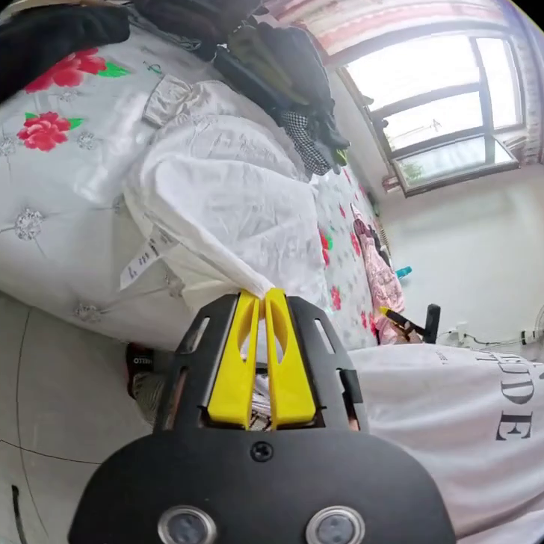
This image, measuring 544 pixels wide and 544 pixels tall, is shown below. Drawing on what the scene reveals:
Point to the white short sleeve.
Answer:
[227,185]

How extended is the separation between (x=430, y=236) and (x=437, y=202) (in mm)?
411

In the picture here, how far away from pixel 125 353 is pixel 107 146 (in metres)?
0.853

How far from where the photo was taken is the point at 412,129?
1639 mm

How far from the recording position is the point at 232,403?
0.196 feet

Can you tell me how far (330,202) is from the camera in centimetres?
87.2

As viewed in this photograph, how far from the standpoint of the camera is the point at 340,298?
0.655 metres

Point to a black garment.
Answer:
(33, 43)

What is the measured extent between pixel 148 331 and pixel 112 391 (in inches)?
31.20

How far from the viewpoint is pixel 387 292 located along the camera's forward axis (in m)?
1.077

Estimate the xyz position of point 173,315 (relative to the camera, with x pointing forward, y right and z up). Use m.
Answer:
(0.230, -0.117, -0.050)

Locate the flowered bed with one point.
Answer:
[18,223]

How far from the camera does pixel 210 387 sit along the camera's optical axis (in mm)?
64

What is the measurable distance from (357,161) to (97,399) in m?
2.618

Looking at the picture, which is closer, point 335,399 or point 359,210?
point 335,399

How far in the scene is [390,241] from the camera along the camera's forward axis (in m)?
2.132

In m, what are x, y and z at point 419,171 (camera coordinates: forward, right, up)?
(1.787, 1.556, 1.092)

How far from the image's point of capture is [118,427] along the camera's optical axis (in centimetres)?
58.4

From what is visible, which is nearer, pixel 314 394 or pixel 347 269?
pixel 314 394
